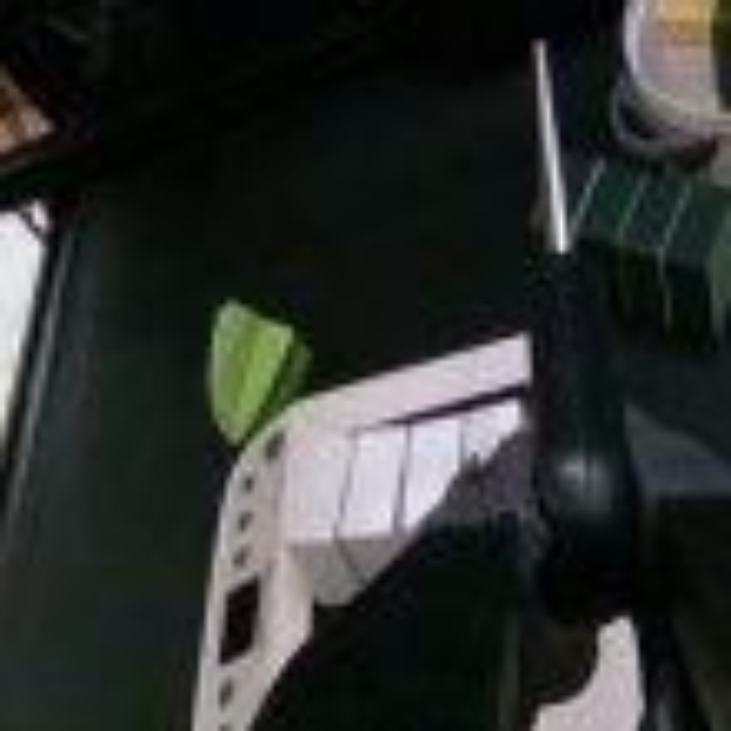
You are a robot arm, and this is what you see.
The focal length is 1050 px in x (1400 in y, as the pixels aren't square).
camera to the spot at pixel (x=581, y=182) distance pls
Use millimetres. approx. 471 mm
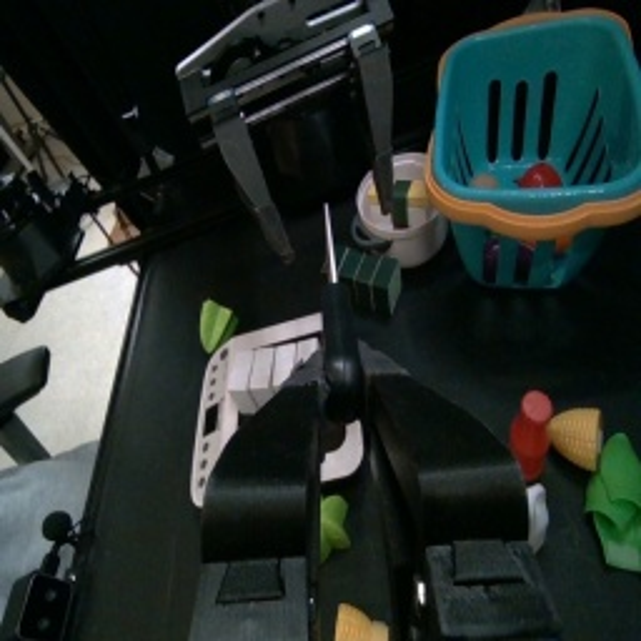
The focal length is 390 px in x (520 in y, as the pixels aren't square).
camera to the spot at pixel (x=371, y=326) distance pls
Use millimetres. approx. 466 mm
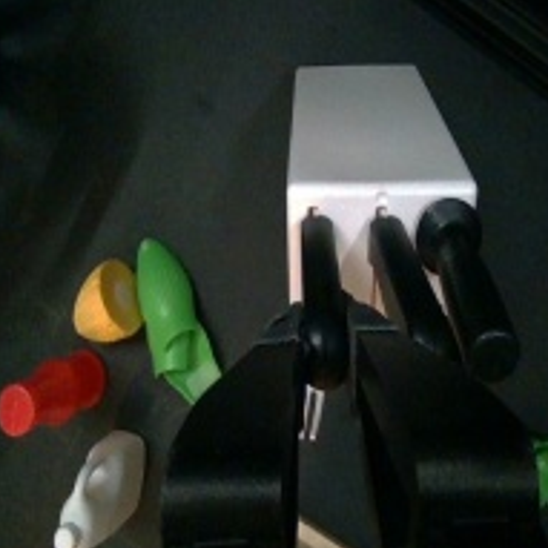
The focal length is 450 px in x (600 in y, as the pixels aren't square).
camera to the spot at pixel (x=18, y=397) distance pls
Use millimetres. approx. 242 mm
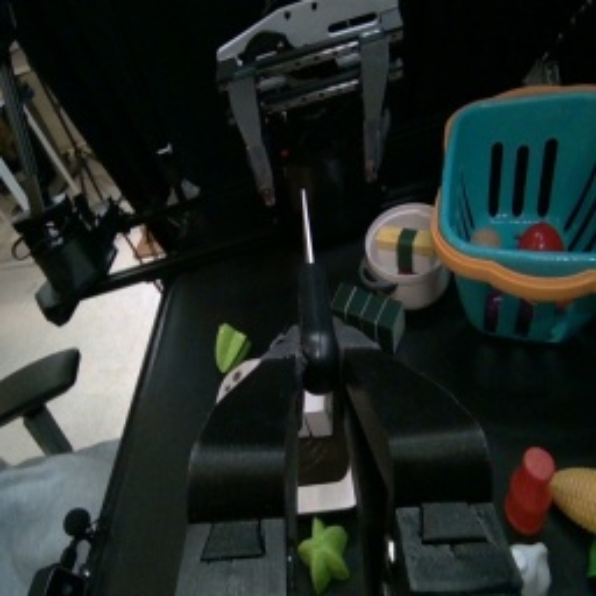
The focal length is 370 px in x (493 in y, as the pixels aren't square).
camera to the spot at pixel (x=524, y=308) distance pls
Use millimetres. approx. 375 mm
